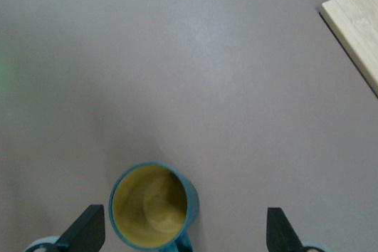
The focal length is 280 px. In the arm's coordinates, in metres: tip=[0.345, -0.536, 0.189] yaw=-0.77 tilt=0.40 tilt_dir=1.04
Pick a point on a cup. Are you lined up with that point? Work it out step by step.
Cup: pixel (148, 203)
Where the gripper would land: (212, 211)
Offset right in the picture ~ -0.082 m
Offset up in the picture ~ 0.011 m
Picture right, in the arm's axes = (cos(yaw), sin(yaw)) = (cos(-0.77), sin(-0.77)) = (0.718, -0.696)
Picture up, in the arm's axes = (-sin(yaw), cos(yaw)) = (0.696, 0.718)
Move = offset right * picture right + offset up * picture up = -0.082 * (0.718, -0.696) + 0.011 * (0.696, 0.718) = (-0.051, 0.065) m
Goal = tip + move = (0.345, -0.536) + (-0.051, 0.065) = (0.294, -0.471) m
Distance to move = sqrt((-0.051)**2 + 0.065**2) = 0.083 m
Lined up (within 0.02 m)? 0.083 >= 0.02, so no
